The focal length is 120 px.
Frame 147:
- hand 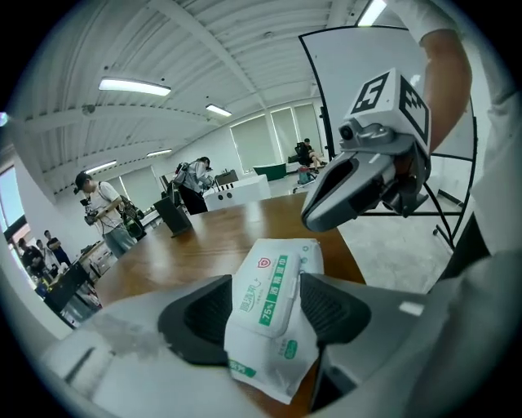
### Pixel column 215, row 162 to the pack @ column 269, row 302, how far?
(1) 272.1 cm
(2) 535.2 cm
2

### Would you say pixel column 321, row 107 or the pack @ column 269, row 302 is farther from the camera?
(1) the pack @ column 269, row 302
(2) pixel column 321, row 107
2

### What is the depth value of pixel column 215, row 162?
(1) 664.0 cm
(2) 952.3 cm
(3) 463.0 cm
3

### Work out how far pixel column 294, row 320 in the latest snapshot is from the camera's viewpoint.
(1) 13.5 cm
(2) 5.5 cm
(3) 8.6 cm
3

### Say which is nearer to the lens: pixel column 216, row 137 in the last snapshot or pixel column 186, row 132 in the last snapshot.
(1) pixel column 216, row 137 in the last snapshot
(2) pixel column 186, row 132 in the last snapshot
2

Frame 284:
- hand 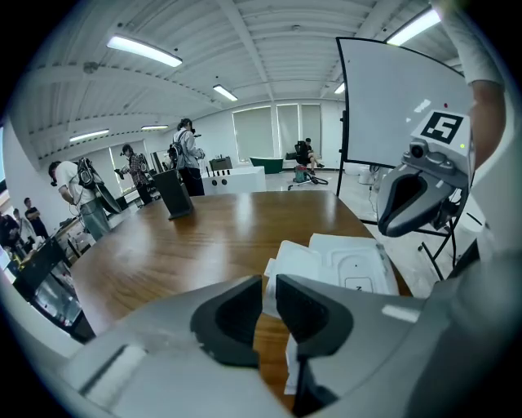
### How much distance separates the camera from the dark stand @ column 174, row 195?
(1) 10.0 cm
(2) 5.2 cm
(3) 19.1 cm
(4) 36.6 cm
4

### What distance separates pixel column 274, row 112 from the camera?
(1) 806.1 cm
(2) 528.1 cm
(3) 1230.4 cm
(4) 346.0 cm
4

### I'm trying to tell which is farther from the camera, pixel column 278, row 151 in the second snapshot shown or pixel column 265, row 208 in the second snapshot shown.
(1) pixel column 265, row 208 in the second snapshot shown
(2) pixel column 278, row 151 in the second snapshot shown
2

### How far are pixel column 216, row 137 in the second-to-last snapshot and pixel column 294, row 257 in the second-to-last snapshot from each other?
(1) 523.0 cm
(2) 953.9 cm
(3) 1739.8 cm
1

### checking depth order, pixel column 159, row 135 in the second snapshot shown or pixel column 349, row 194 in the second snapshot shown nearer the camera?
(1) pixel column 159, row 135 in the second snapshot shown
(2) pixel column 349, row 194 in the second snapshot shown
2

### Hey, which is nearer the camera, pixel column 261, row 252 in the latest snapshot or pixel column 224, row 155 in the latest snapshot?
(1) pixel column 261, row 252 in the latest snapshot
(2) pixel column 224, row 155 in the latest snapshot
1

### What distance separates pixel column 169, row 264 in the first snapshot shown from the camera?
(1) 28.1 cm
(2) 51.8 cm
1

